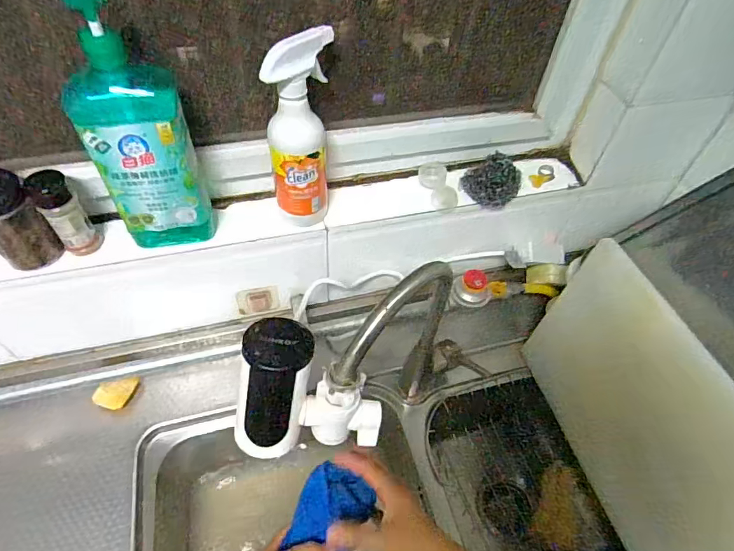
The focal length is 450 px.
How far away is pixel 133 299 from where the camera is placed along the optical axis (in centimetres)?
65.5

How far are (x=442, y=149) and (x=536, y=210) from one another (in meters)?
0.17

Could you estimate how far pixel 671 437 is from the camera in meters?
0.52

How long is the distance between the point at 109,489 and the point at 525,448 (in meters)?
0.61

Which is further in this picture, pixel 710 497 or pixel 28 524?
pixel 28 524

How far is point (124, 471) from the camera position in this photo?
0.62 m

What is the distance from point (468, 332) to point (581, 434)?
233 millimetres

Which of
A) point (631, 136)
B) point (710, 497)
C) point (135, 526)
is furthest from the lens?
point (631, 136)

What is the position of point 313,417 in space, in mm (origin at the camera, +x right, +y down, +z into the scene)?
(-51, 135, 433)

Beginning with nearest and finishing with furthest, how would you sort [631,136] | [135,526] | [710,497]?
1. [710,497]
2. [135,526]
3. [631,136]

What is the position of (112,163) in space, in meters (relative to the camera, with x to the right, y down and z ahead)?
(-0.256, -0.113, 0.457)

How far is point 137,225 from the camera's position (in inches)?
20.65

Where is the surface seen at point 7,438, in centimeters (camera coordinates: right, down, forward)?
(-52.7, 23.9, 66.8)

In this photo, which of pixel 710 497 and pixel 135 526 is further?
pixel 135 526

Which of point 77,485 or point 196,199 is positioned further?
point 77,485

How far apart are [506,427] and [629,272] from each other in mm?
349

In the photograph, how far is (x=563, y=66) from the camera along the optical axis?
590 millimetres

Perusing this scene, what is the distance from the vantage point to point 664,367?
51.0 cm

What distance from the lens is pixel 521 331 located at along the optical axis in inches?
30.10

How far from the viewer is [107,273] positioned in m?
0.61

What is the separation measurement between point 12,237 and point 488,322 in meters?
0.68

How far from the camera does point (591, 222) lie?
74.3cm

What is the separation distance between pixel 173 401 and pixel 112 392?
0.08 m
